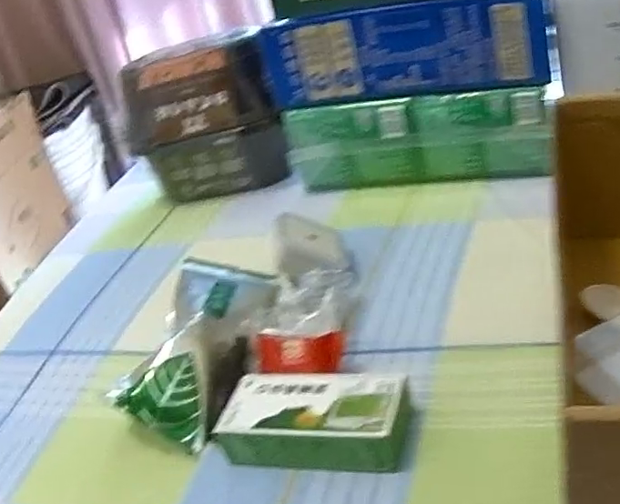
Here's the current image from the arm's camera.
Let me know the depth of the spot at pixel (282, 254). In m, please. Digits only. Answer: 0.540
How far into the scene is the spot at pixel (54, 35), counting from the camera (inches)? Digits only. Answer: 71.6
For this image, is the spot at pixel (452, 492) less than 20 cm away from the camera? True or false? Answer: false
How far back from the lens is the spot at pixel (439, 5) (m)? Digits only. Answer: 0.581
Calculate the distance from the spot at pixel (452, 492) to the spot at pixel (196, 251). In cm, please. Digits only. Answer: 40.5
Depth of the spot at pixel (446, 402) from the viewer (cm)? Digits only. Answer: 41.8
